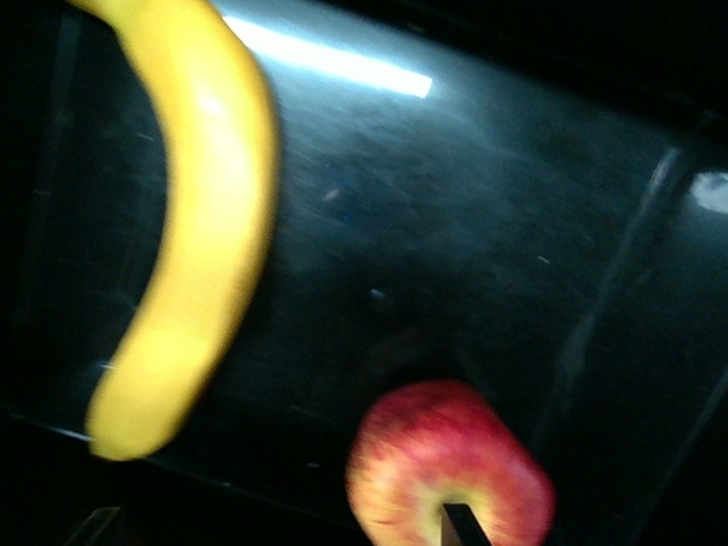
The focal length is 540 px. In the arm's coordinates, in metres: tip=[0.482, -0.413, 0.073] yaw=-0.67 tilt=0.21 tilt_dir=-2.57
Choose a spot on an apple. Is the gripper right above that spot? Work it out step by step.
Apple: at (448, 478)
Where the gripper would land: (309, 402)
Error right in the picture ≈ 0.053 m
Error up in the picture ≈ 0.001 m
Picture right, in the arm's axes = (cos(yaw), sin(yaw)) = (cos(-0.67), sin(-0.67)) = (0.784, -0.621)
Picture up, in the arm's axes = (-sin(yaw), cos(yaw)) = (0.621, 0.784)
Move = error right * picture right + error up * picture up = 0.053 * (0.784, -0.621) + 0.001 * (0.621, 0.784) = (0.042, -0.032) m
New position = tip + move = (0.482, -0.413) + (0.042, -0.032) = (0.524, -0.445) m
Length of the move = sqrt(0.042^2 + (-0.032)^2) = 0.053 m
Lined up (within 0.02 m)? 0.053 >= 0.02, so no
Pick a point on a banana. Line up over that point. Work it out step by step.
Banana: at (185, 213)
Where the gripper would land: (309, 402)
Error right in the picture ≈ -0.037 m
Error up in the picture ≈ 0.089 m
Picture right, in the arm's axes = (cos(yaw), sin(yaw)) = (cos(-0.67), sin(-0.67)) = (0.784, -0.621)
Picture up, in the arm's axes = (-sin(yaw), cos(yaw)) = (0.621, 0.784)
Move = error right * picture right + error up * picture up = -0.037 * (0.784, -0.621) + 0.089 * (0.621, 0.784) = (0.026, 0.093) m
New position = tip + move = (0.482, -0.413) + (0.026, 0.093) = (0.508, -0.320) m
Length of the move = sqrt(0.026^2 + 0.093^2) = 0.097 m
Lined up before the move (within 0.02 m)? 0.097 >= 0.02, so no
